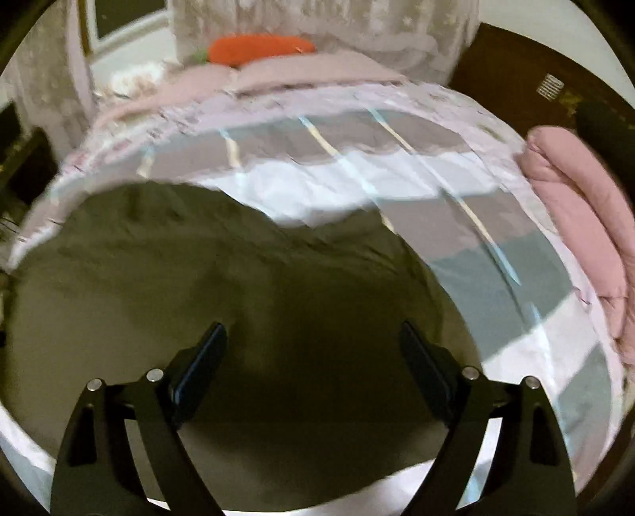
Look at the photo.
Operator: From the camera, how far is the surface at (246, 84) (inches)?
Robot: Somewhere near 25.4 inches.
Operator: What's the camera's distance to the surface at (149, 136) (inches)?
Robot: About 19.8 inches.
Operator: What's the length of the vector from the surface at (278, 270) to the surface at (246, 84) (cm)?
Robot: Just about 79.4 centimetres.
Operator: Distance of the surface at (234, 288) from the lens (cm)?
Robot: It's 14.7 centimetres away.
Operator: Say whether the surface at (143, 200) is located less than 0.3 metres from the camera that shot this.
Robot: yes
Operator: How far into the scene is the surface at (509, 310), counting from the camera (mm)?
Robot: That's 249 millimetres.
